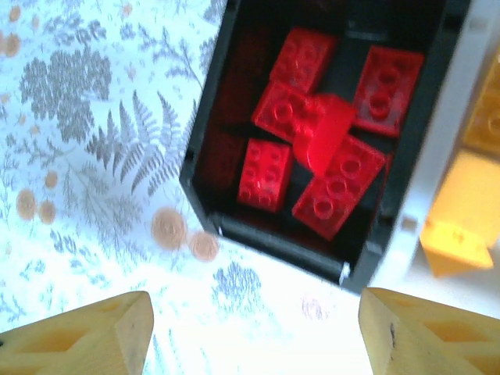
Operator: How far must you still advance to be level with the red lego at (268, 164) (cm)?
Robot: 13.8 cm.
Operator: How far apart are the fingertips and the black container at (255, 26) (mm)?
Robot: 168 mm.
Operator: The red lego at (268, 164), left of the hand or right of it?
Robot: Right.
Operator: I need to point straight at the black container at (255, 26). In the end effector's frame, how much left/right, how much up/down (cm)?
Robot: Right by 0.2 cm / up by 8.2 cm.
